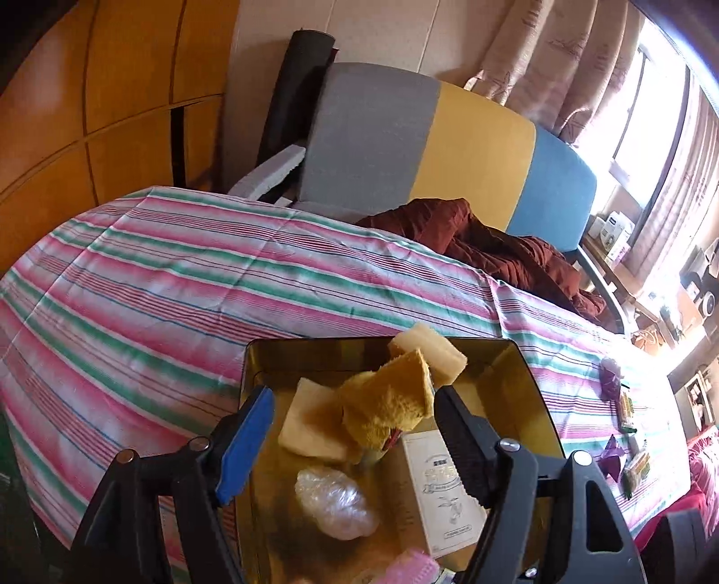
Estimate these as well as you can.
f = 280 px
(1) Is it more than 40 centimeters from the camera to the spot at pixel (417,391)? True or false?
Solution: false
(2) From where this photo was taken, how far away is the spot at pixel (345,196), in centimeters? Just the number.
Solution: 88.7
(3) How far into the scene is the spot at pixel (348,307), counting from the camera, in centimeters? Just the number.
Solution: 32.6
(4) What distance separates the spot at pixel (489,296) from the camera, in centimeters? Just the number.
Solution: 39.9
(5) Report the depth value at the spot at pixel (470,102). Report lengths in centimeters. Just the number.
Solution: 64.8
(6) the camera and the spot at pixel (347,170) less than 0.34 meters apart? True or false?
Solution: false
